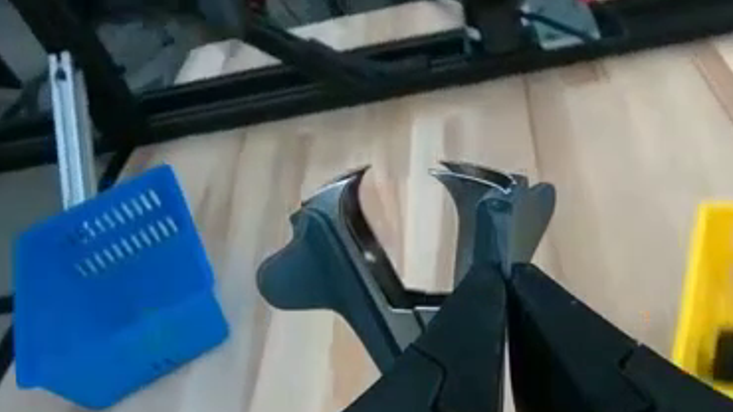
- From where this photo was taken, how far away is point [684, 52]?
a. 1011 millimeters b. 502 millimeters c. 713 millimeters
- b
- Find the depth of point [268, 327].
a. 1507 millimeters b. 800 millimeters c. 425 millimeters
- c
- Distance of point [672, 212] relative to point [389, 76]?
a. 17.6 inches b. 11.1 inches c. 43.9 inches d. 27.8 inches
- b
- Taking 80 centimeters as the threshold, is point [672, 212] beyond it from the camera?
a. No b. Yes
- a
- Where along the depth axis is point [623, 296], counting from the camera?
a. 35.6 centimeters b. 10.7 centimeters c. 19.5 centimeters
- a
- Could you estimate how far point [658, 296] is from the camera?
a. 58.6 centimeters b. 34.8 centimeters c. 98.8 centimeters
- b
